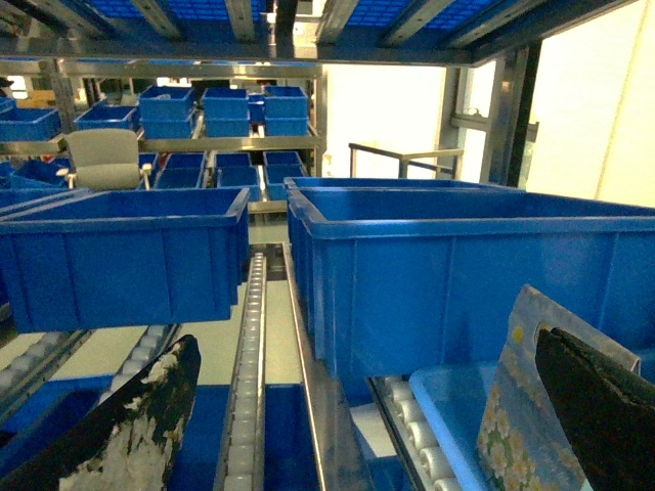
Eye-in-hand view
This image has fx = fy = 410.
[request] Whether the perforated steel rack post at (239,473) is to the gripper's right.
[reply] No
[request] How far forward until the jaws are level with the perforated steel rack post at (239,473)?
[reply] 12.7 centimeters.
